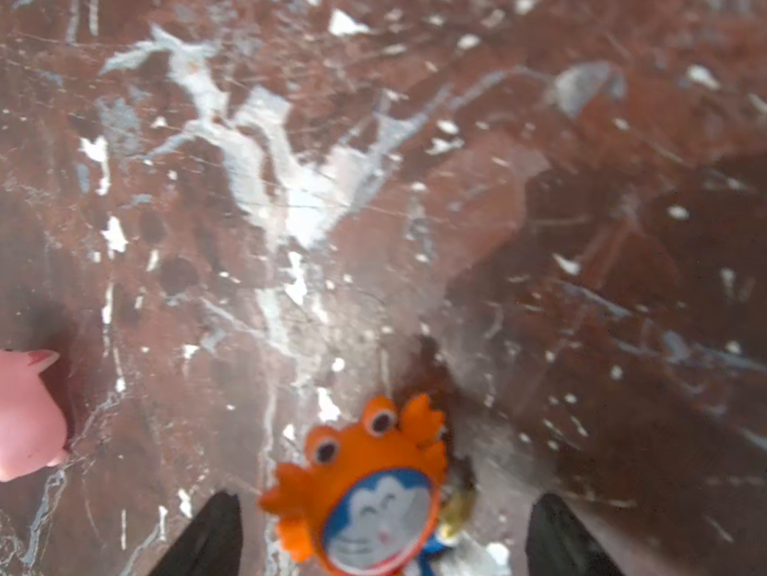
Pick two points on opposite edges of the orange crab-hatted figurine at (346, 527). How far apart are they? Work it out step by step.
Real span: about 3.3 cm
Endpoints: (276, 527), (436, 528)
Apparent span = sqrt((436 - 276)^2 + (528 - 527)^2) = 160 px
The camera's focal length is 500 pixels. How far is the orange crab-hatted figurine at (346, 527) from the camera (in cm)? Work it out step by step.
Distance = focal length * real span / apparent span = 500 * 3.3 / 160 = 10.3 cm
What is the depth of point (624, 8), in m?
0.088
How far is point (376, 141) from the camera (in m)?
0.111
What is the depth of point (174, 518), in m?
0.161
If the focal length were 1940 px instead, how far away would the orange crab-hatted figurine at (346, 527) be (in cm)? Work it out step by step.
Distance = focal length * real span / apparent span = 1940 * 3.3 / 160 = 40.0 cm
